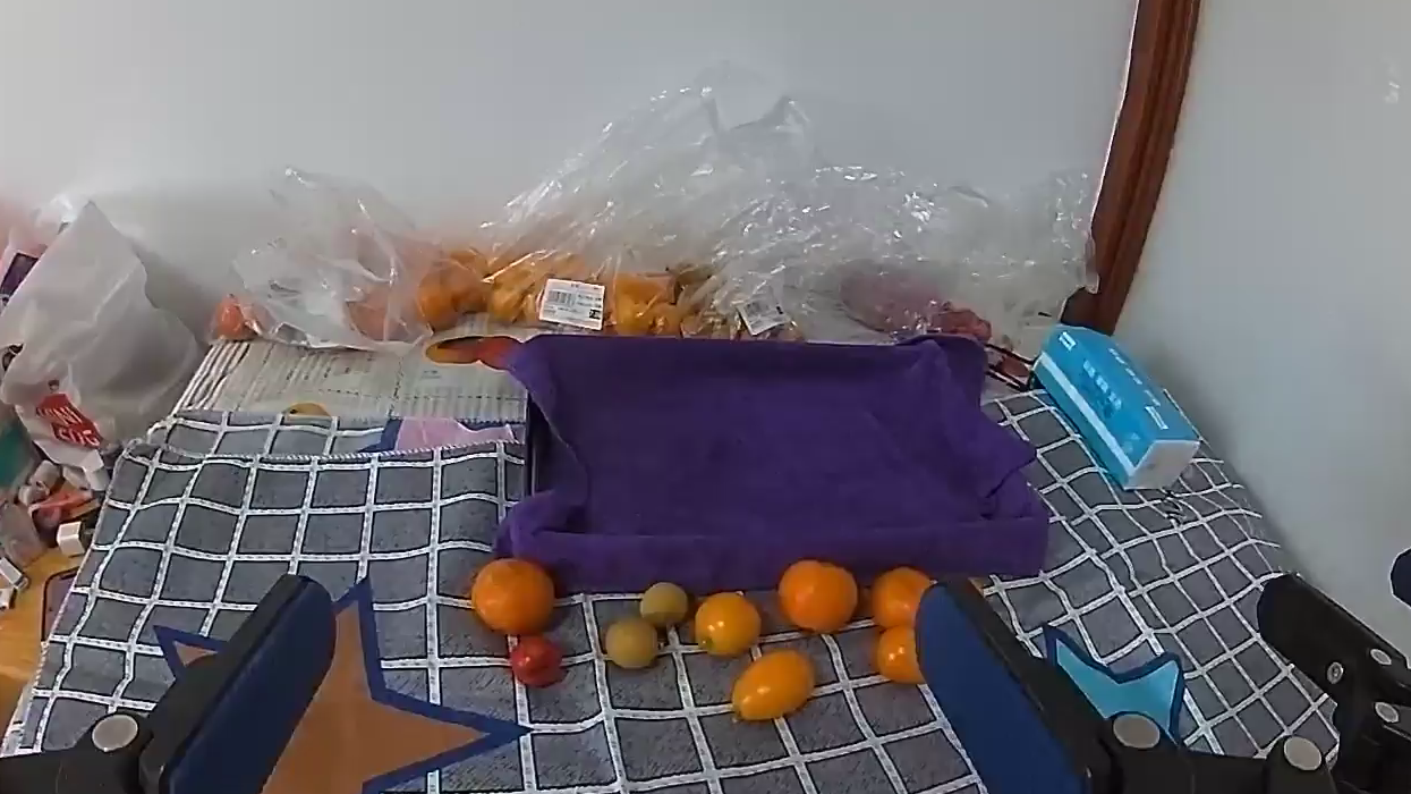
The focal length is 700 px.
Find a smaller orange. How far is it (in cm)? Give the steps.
Location: (510, 596)
Edge pixels: (470, 596), (554, 596)
Apparent size = 554 − 470 = 84 px
Actual size ≈ 4.2 cm
Distance = focal length × actual size / apparent size = 700 × 4.2 / 84 = 35.0 cm
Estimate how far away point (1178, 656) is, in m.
0.31
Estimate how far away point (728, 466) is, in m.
0.46
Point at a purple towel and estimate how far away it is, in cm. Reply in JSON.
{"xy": [705, 467], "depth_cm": 45.5}
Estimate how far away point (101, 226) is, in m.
0.48
